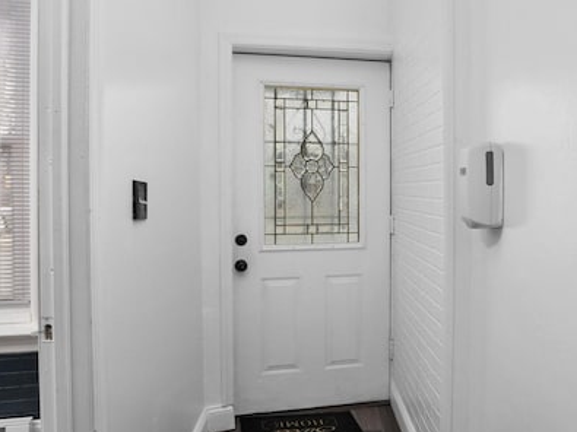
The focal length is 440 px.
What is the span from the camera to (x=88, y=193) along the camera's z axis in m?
1.07

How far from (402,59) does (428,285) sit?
1.15 meters

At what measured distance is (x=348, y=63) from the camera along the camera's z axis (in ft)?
7.94

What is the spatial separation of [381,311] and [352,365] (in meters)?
0.35

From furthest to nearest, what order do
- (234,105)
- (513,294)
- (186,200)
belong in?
(234,105) → (186,200) → (513,294)

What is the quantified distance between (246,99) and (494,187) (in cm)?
143

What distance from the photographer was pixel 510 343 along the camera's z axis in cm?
128

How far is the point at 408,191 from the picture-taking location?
2137mm

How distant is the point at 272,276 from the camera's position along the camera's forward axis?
2388 millimetres

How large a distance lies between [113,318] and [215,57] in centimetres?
150

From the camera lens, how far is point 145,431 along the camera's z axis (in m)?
1.40

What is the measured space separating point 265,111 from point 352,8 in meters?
0.73

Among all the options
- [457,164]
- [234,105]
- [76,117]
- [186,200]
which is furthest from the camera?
[234,105]

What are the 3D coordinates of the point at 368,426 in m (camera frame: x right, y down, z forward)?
(0.42, 1.09, 2.24)

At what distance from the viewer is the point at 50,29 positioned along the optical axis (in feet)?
3.33

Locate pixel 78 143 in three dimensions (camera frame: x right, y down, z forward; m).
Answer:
(-0.50, -0.17, 1.06)

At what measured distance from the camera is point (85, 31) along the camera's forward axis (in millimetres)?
1066

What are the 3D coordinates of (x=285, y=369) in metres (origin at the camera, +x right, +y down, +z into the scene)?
(-0.01, 0.85, 2.41)

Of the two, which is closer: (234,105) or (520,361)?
(520,361)

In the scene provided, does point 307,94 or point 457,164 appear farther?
point 307,94

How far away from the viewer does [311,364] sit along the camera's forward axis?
95.8 inches

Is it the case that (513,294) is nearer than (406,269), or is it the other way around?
(513,294)

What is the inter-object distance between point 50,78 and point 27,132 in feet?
4.08
